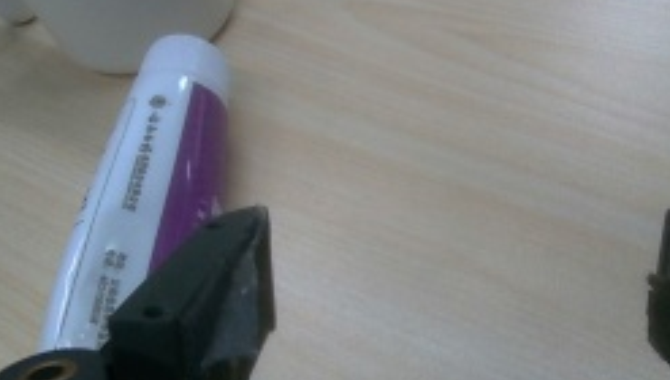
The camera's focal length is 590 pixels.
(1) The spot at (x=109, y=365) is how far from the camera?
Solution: 7.1 cm or so.
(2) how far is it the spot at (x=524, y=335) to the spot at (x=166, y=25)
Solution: 16.3 cm
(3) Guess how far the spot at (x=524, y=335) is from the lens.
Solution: It's 13.7 cm away.
